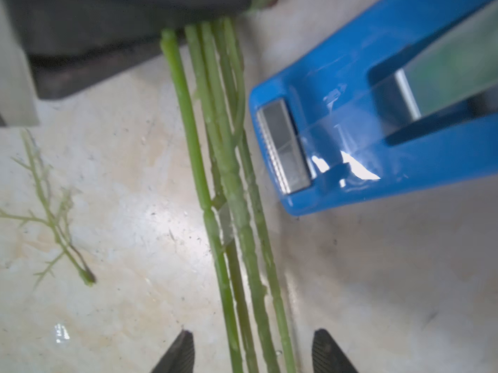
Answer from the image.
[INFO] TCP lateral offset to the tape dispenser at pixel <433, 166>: right: 5 cm
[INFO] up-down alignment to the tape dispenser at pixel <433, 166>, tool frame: up: 6 cm
